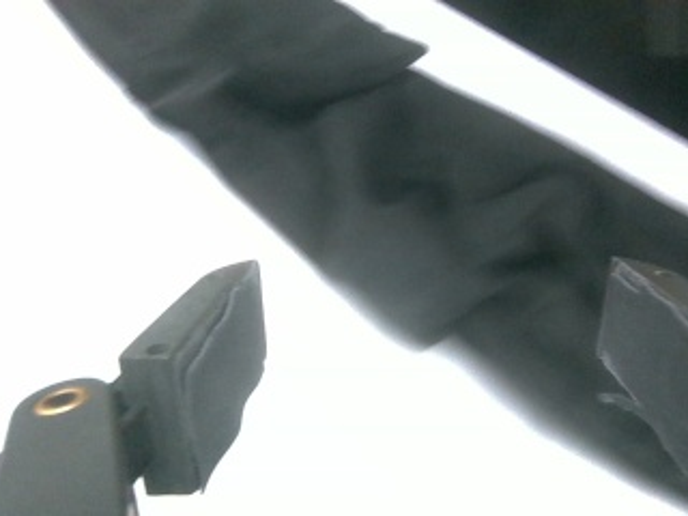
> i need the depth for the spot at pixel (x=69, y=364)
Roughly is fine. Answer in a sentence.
It's 18 cm away.
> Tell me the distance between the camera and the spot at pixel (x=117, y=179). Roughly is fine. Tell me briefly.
Estimated at 23 cm.
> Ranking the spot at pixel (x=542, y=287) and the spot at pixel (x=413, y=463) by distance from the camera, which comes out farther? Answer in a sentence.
The spot at pixel (x=542, y=287) is the more distant one.
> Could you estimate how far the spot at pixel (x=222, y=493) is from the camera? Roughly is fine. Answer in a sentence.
It's 16 cm away.
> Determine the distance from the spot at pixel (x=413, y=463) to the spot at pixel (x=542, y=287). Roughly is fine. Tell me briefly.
About 12 cm.
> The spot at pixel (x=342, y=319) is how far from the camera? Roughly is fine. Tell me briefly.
21 cm.
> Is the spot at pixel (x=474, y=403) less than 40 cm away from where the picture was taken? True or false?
True.
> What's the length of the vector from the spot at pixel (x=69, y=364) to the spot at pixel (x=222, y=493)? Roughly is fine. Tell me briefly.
~7 cm
